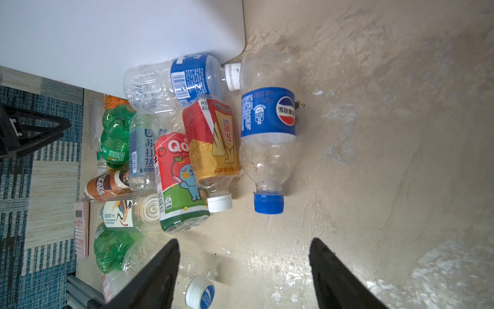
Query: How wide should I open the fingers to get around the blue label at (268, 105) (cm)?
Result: 5.3 centimeters
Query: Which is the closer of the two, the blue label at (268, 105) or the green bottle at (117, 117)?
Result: the blue label
